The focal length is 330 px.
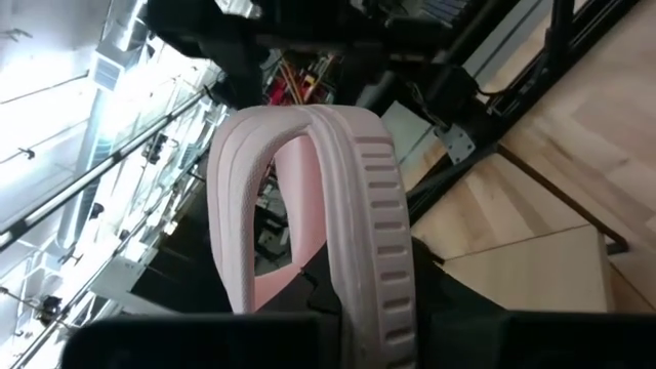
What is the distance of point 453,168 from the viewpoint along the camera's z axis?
62.2cm

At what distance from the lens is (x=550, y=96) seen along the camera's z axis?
514mm

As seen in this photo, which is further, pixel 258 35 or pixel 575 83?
pixel 575 83

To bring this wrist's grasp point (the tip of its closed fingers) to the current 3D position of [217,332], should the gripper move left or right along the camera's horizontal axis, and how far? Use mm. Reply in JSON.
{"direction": "left", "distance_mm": 22}

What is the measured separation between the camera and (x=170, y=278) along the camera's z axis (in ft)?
15.550

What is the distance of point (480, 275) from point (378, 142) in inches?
12.56

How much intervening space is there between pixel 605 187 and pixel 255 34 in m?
0.398

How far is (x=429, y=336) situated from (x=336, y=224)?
1.17 inches

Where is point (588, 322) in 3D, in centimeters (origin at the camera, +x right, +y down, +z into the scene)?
(2.8, 1.4, 3.5)

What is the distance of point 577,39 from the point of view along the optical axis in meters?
0.490

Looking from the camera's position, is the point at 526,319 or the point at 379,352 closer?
the point at 526,319

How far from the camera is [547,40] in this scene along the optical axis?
506 millimetres

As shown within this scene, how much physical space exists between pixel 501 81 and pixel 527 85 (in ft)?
0.417

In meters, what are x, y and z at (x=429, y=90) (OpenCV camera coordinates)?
(0.158, -0.155, 0.528)

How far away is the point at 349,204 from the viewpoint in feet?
0.255

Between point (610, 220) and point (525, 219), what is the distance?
0.333 feet

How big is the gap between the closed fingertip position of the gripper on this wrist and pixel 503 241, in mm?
416

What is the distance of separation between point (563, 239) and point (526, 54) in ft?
1.506

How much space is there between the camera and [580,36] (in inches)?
19.24

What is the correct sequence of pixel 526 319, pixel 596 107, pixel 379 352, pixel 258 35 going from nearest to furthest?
pixel 526 319
pixel 379 352
pixel 258 35
pixel 596 107

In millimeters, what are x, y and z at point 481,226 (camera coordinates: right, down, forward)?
(230, 58, 506)

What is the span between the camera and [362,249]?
7.4cm

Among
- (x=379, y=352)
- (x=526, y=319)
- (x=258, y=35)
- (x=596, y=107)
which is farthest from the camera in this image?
(x=596, y=107)

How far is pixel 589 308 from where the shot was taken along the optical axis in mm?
251

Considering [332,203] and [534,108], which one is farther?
[534,108]

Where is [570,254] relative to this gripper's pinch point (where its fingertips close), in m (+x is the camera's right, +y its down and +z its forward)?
(0.203, 0.040, 0.183)

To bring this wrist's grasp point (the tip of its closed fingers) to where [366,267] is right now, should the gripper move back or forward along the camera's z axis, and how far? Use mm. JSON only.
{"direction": "back", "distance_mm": 37}
